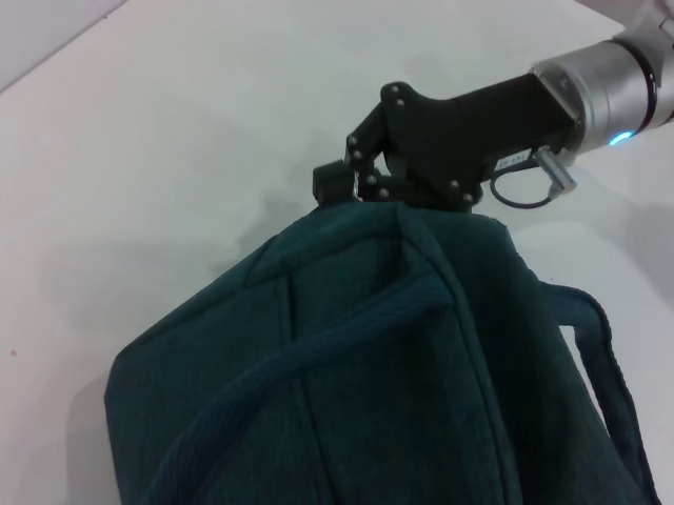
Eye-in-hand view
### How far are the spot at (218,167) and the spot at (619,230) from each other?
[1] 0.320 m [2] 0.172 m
[1] 0.320 m

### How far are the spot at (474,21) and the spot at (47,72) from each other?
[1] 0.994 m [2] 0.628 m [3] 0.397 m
[3] 0.397 m

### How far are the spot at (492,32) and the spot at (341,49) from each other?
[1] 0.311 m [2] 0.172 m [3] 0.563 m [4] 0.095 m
[2] 0.172 m

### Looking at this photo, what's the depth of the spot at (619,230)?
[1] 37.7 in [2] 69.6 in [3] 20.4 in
[3] 20.4 in

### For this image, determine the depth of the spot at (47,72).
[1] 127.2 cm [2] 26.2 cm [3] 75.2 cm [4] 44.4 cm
[4] 44.4 cm

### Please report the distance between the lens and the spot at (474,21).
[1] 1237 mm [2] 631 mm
[2] 631 mm

